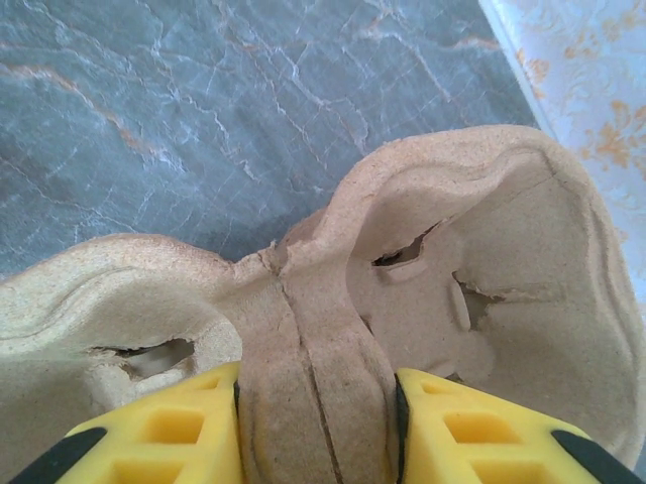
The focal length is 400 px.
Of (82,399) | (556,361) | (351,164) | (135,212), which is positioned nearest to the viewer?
(82,399)

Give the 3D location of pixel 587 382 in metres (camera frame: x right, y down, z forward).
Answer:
(0.083, 0.046, 0.125)

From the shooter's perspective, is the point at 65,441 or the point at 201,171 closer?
the point at 65,441

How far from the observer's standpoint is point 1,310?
0.266 feet

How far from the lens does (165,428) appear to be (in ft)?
0.234

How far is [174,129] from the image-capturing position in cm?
22.7

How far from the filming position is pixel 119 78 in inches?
8.69

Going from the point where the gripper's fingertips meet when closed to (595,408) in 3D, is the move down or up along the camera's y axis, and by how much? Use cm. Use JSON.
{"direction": "down", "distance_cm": 1.8}

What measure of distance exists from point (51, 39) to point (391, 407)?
0.837 ft

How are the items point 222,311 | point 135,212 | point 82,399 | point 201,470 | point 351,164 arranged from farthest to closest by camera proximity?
point 351,164
point 135,212
point 82,399
point 222,311
point 201,470

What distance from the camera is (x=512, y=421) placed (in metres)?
0.067

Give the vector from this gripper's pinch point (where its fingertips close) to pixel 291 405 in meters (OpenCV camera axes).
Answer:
(-0.007, -0.004, -0.021)

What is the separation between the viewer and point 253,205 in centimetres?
23.8

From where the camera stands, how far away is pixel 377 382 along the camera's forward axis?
0.077 meters

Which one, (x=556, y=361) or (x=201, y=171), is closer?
(x=556, y=361)

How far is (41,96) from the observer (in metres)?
0.212

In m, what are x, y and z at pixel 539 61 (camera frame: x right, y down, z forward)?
(0.155, -0.130, 0.285)

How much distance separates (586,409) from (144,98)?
9.87 inches

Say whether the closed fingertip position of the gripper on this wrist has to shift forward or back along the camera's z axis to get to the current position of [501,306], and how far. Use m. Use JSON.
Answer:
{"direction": "forward", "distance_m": 0.049}

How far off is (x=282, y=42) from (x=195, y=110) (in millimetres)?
69

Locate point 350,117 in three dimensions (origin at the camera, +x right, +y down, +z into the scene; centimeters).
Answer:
(1.5, -7.8, 25.3)

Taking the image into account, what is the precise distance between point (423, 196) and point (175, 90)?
18.9cm

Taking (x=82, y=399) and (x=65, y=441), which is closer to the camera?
(x=65, y=441)

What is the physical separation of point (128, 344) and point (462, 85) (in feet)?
0.855

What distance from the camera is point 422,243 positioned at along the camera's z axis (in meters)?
0.138

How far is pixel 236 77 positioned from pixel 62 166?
4.32 inches

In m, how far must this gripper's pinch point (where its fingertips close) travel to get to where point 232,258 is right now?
0.154
